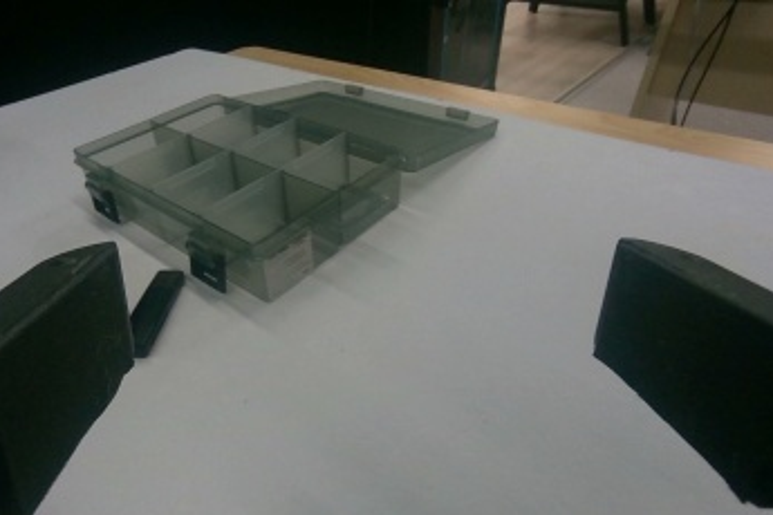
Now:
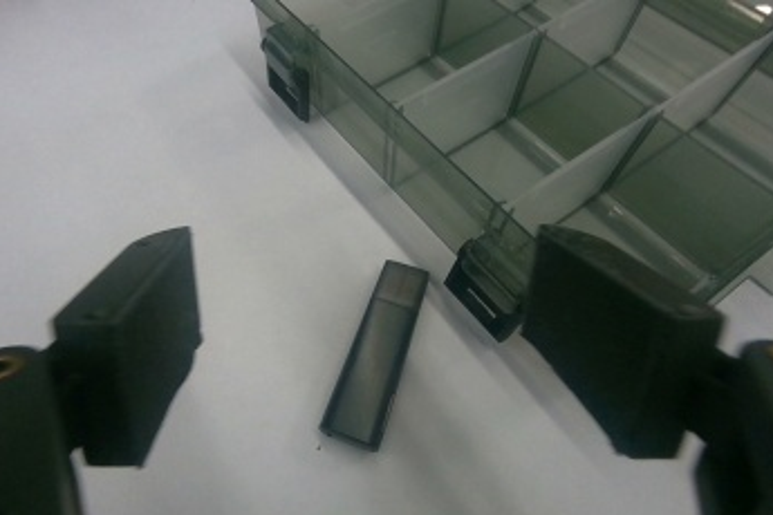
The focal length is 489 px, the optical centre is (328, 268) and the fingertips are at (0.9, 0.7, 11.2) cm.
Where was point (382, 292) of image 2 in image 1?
[153, 283]
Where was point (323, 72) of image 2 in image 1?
[120, 190]
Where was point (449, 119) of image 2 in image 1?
[193, 198]
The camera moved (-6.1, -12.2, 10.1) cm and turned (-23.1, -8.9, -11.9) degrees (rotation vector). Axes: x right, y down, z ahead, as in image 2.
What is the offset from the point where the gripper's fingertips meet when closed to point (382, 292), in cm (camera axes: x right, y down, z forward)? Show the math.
Match in image 1: (153, 283)
Lens distortion: small
Corrected for the turn = (153, 283) rotated by (23.1, 8.9, 11.9) degrees = (246, 50)
Parallax in y = 50 - 292 = -242 px
Pixels from centre = 50 - 268 = -218 px
Depth = (focal length * move down - pixels from centre * move ahead) / parallax = (489 * (-12.2) - (-218) * 10.1) / (-242) = (-5965.8 - (-2201.8)) / (-242) = -3764 / (-242) = 15.6 cm
Right of the camera = (x - centre x) * depth / focal length = (382 - 328) * 15.6 / 489 = 1.7 cm
Down from the camera = (y - centre y) * depth / focal length = (292 - 268) * 15.6 / 489 = 0.8 cm
From the fingertips = (right, down, depth) - fingertips = (1.7, 0.8, 15.6) - (0.9, 0.7, 11.2) = (0.8, 0.1, 4.4) cm
Is that point where the fingertips would close? no
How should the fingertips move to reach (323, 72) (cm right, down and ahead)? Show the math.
Match in image 1: (120, 190)
Lens distortion: small
Corrected for the turn = (120, 190) rotated by (23.1, 8.9, 11.9) degrees = (222, -69)
Parallax in y = -69 - 72 = -141 px
Pixels from centre = -69 - 268 = -337 px
Depth = (focal length * move down - pixels from centre * move ahead) / parallax = (489 * (-12.2) - (-337) * 10.1) / (-141) = (-5965.8 - (-3403.7)) / (-141) = -2562.1 / (-141) = 18.2 cm
Right of the camera = (x - centre x) * depth / focal length = (323 - 328) * 18.2 / 489 = -0.2 cm
Down from the camera = (y - centre y) * depth / focal length = (72 - 268) * 18.2 / 489 = -7.3 cm
From the fingertips = (right, down, depth) - fingertips = (-0.2, -7.3, 18.2) - (0.9, 0.7, 11.2) = (-1.1, -8.0, 7.0) cm
Is that point where the fingertips would close? no
